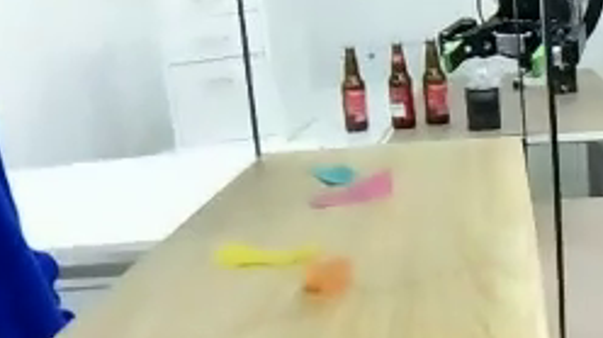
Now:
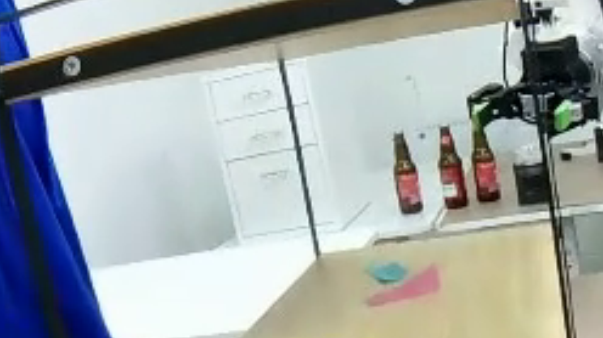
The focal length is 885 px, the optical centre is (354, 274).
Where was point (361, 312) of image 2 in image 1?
[303, 214]
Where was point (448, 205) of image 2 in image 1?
[395, 125]
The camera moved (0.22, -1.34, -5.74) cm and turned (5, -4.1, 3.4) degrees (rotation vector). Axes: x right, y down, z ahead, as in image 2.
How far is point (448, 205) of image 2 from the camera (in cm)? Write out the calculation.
Same point in image 1: (395, 125)
Lens distortion: small
Corrected for the turn = (395, 125) rotated by (-5, 4.1, -3.4) degrees = (451, 199)
Shift in y = 199 − 205 = -6 px, too small to triangulate
Depth by eye ≈ 243.8 cm
